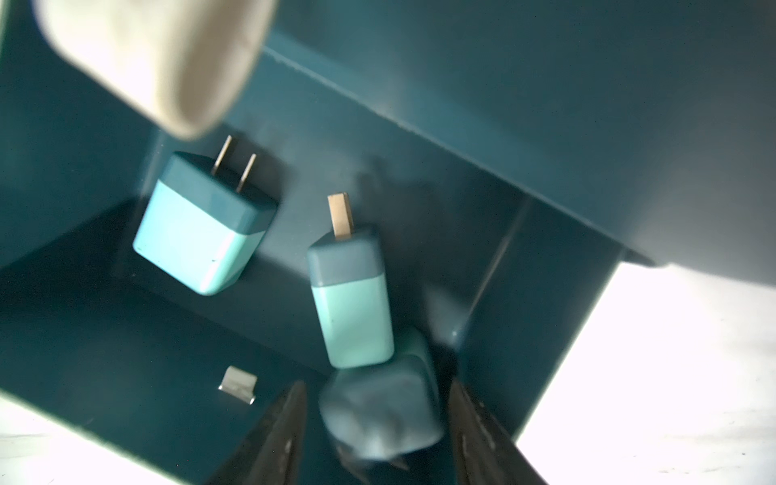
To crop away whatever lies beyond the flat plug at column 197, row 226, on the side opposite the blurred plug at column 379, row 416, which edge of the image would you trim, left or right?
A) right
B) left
B)
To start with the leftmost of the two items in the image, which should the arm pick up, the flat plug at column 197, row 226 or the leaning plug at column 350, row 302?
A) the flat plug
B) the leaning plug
A)
